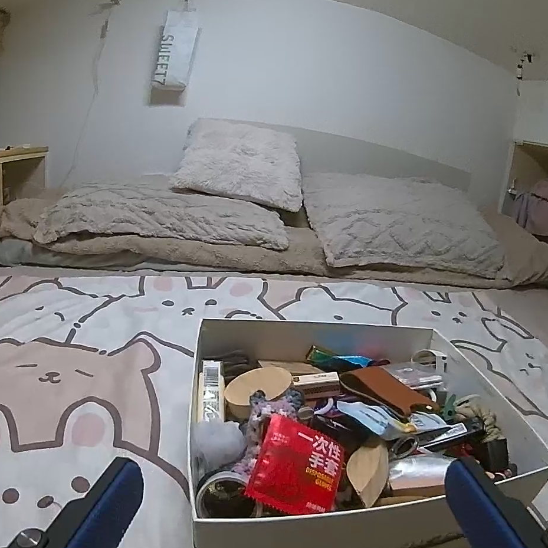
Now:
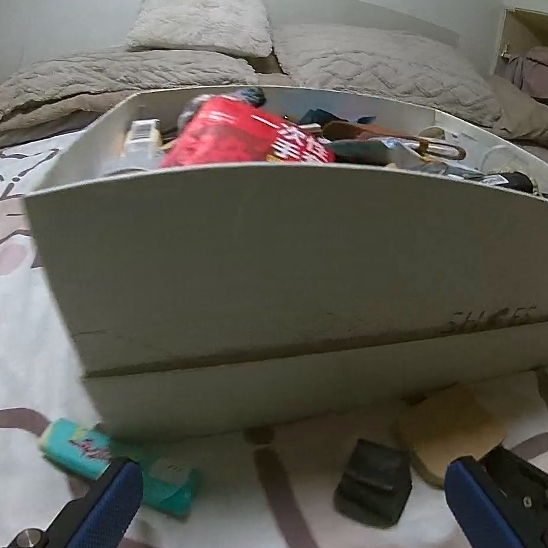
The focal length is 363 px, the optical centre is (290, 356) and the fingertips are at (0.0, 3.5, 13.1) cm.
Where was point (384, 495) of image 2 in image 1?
out of view
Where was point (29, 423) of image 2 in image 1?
out of view
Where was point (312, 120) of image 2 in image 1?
[333, 367]
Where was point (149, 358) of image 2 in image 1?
out of view
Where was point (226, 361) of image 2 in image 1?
out of view
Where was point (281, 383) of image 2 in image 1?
out of view
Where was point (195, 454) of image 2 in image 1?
out of view
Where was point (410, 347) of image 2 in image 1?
out of view
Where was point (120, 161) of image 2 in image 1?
[209, 431]
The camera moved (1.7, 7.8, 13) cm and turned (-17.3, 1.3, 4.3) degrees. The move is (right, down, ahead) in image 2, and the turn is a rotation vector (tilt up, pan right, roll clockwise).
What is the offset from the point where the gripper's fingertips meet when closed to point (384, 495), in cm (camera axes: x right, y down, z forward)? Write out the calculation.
Same point in image 1: out of view, so can't triangulate
Depth by eye ≈ 12.4 cm
Right of the camera ≈ 3.5 cm
Down from the camera ≈ 5.2 cm
Offset = (right, down, depth) − fingertips = (3.5, 5.2, 12.4) − (0.0, 3.5, 13.1) = (3.5, 1.7, -0.7) cm
Between the fingers? maybe
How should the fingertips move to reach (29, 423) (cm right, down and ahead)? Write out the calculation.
Same point in image 1: out of view, so can't triangulate
Depth by eye ≈ 14.7 cm
Right of the camera ≈ -13.3 cm
Down from the camera ≈ 3.4 cm
Offset = (right, down, depth) − fingertips = (-13.3, 3.4, 14.7) − (0.0, 3.5, 13.1) = (-13.3, -0.1, 1.6) cm
Between the fingers? no
